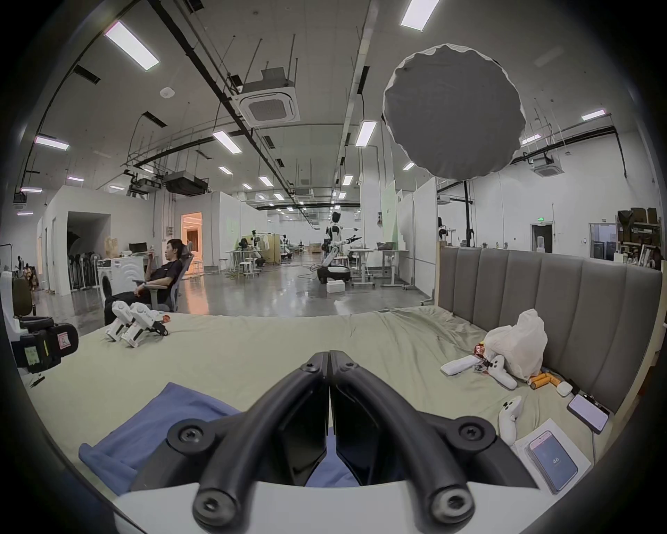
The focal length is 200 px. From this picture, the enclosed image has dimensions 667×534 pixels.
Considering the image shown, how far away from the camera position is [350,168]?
6658 millimetres

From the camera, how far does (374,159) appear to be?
5.783 meters

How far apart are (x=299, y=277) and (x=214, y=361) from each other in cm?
459.7

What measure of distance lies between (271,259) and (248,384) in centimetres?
683.2

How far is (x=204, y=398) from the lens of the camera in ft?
1.192

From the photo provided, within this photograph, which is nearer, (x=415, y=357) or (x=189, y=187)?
(x=415, y=357)

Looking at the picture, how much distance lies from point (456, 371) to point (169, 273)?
6.970 ft

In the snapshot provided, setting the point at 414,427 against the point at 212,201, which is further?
the point at 212,201

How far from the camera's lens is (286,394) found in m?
0.064

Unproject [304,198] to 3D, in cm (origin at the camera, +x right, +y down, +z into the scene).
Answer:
(-116.8, -277.0, 758.1)

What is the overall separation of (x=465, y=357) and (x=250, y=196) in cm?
838.0

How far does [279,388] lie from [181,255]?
2.290 meters

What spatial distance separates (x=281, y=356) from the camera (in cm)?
63.2

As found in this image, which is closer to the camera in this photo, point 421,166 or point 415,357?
point 415,357

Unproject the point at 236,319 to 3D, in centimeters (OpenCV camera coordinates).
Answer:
(-52.2, 27.8, 95.4)

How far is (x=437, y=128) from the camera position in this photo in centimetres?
82.2

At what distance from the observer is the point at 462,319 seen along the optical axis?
0.800m

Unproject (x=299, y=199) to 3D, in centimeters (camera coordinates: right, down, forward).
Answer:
(-138.4, -271.4, 752.9)

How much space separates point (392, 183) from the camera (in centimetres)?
364.6

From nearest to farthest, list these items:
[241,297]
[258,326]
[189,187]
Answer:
[258,326] → [241,297] → [189,187]

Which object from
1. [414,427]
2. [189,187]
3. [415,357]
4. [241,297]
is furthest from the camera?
[189,187]

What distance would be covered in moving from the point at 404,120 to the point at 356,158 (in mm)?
6214

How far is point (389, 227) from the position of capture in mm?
4038
